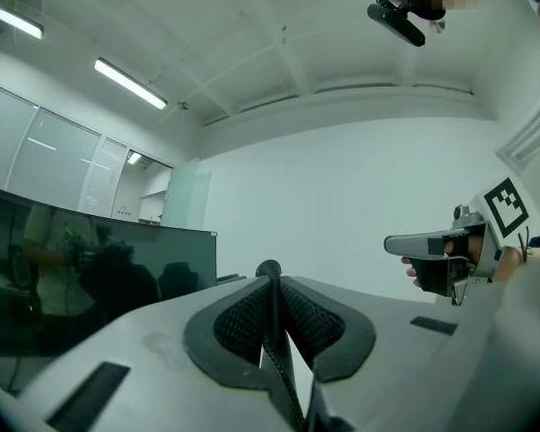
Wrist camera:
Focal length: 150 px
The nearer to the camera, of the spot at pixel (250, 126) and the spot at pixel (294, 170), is the spot at pixel (294, 170).
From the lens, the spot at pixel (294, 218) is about 1.51 m away.
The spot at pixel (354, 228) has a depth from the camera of 1.22 m.
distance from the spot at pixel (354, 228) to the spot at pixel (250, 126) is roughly 2.19 m
